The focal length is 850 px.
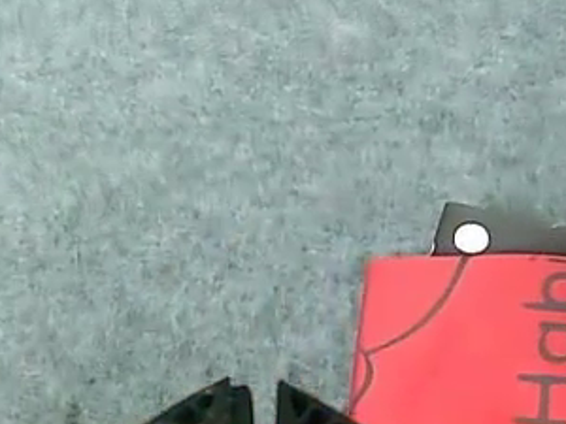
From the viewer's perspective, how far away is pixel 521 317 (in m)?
0.27

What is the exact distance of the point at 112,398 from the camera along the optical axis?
332 millimetres

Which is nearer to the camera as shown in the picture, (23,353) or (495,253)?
(495,253)

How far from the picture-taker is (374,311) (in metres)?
0.29

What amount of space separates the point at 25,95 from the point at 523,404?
24.1 centimetres

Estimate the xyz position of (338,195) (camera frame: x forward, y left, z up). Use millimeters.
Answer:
(353, -23, 7)

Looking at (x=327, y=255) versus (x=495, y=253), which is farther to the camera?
(x=327, y=255)

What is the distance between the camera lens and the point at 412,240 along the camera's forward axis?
1.135ft

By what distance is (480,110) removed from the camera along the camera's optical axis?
36.1 centimetres

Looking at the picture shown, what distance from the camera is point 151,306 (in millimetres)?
342

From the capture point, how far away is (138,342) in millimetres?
339

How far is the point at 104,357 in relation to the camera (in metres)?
0.34

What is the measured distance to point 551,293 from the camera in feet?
0.87

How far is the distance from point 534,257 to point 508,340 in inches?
1.16

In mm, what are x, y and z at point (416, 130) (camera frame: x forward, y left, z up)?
(360, -56, 34)

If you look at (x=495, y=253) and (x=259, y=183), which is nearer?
(x=495, y=253)

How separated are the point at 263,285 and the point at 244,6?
0.408 ft

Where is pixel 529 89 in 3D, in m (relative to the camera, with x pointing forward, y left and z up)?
(0.363, -0.103, 0.051)

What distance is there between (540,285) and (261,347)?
11.7 cm

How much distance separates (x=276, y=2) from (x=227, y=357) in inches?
6.13

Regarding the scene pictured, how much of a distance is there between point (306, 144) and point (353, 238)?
4.5cm
